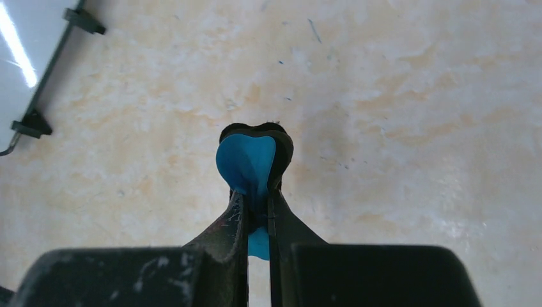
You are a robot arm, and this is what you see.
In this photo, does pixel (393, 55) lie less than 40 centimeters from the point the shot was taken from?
yes
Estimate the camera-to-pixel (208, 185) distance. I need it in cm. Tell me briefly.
In this image, the depth of pixel (208, 185) is roughly 28.1 centimeters.
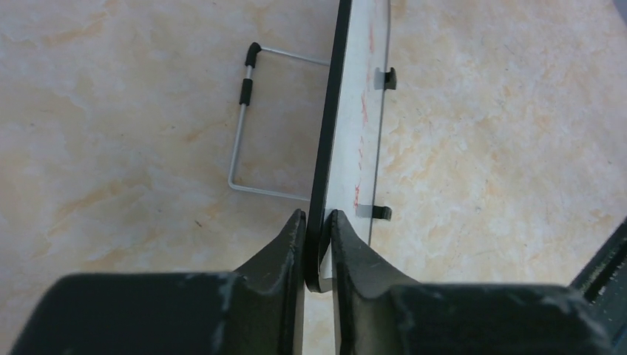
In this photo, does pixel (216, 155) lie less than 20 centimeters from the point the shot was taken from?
no
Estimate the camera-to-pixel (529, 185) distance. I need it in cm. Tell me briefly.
In this image, the depth of pixel (529, 185) is roughly 44.9 centimeters.
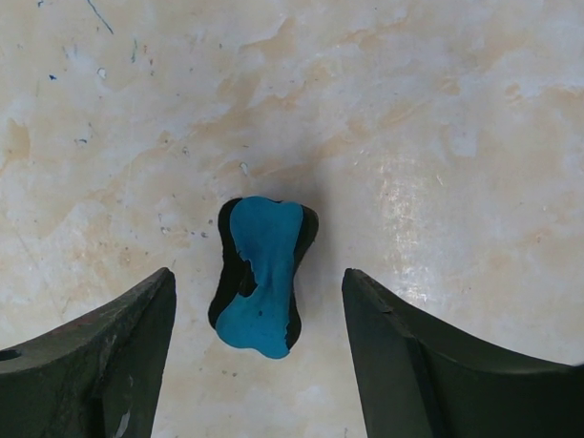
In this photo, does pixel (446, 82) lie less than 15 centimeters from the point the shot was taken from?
no
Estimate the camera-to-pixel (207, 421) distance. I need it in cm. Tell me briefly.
In this image, the depth of pixel (207, 421) is roughly 22.8 centimeters.
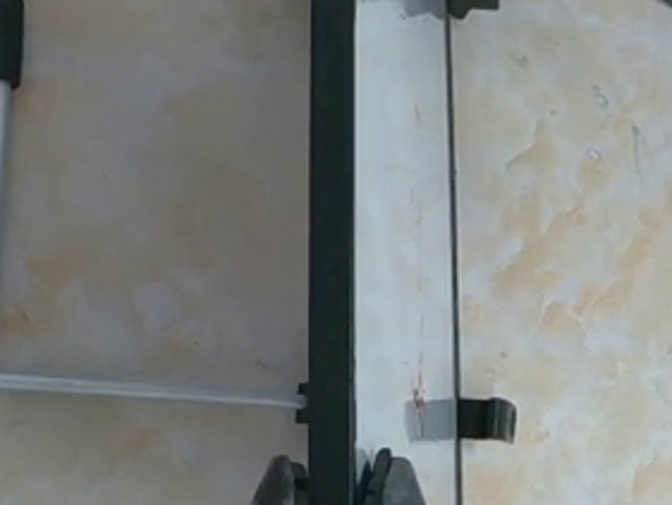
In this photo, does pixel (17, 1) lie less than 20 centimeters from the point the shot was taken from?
no
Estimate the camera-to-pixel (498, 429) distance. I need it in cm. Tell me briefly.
In this image, the depth of pixel (498, 429) is roughly 32.3 centimeters.
